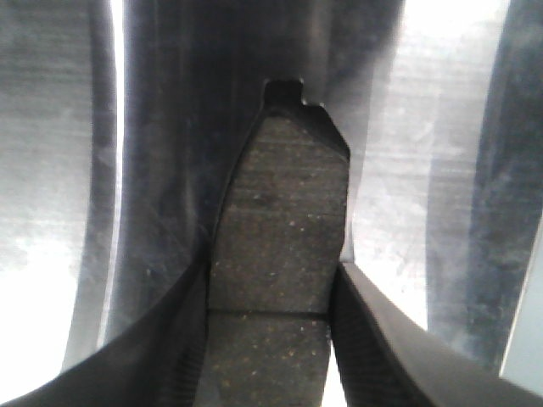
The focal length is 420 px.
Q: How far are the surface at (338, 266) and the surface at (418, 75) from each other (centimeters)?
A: about 5 cm
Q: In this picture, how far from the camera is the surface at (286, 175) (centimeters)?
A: about 10 cm
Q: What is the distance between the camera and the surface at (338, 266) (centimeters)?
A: about 11 cm
